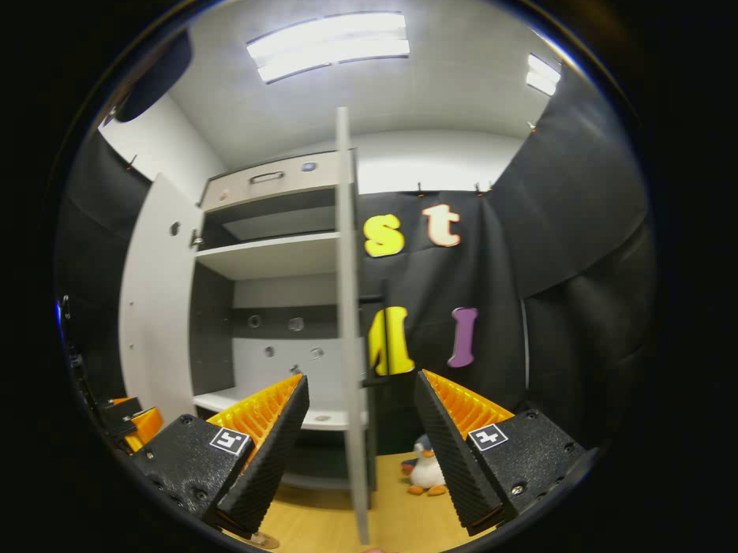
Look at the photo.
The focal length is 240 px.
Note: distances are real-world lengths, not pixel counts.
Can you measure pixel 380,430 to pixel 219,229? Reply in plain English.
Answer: The straight-line distance between pixel 380,430 and pixel 219,229 is 42.7 inches.
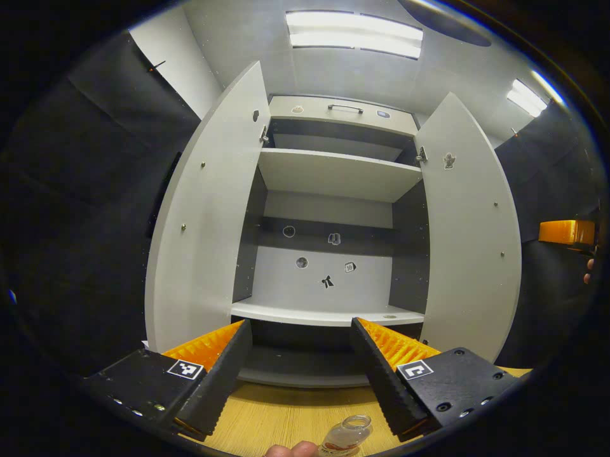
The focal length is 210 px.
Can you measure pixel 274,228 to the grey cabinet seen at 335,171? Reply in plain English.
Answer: The straight-line distance between pixel 274,228 and the grey cabinet seen at 335,171 is 11.7 inches.
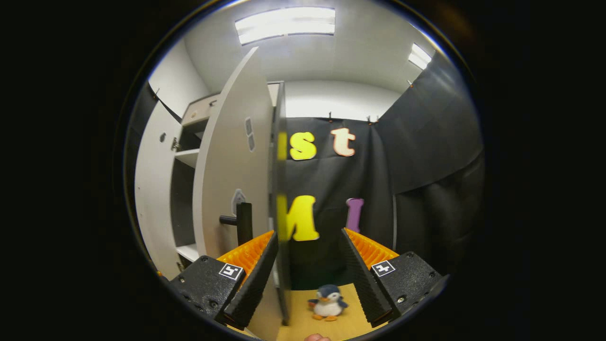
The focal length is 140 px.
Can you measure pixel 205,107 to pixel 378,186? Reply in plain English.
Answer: The straight-line distance between pixel 205,107 and pixel 378,186 is 43.4 inches.
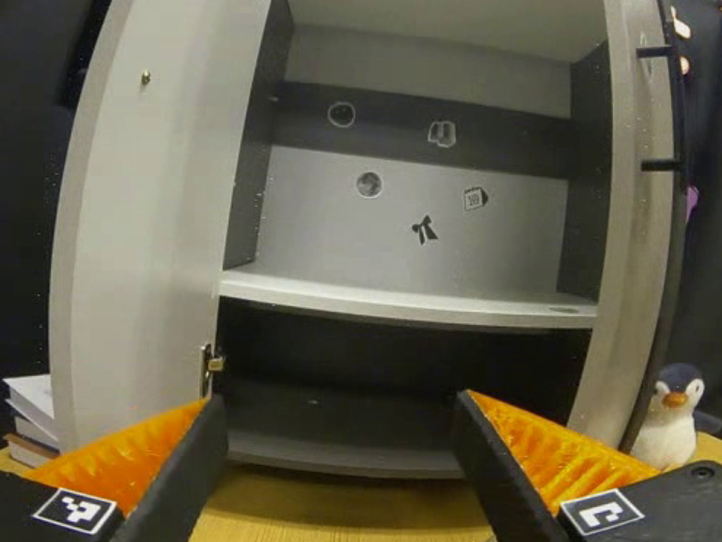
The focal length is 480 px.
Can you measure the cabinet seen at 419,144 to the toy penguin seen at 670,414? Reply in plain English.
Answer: The straight-line distance between the cabinet seen at 419,144 and the toy penguin seen at 670,414 is 24.8 inches.
